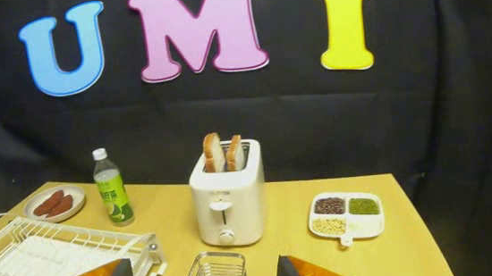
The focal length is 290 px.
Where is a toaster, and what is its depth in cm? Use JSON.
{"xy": [224, 191], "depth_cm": 48.3}
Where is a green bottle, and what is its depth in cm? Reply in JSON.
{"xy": [109, 179], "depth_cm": 61.3}
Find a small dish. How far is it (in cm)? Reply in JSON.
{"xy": [73, 191], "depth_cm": 80.9}
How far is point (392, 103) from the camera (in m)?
0.73
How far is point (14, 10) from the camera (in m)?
0.74
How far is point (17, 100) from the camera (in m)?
0.87
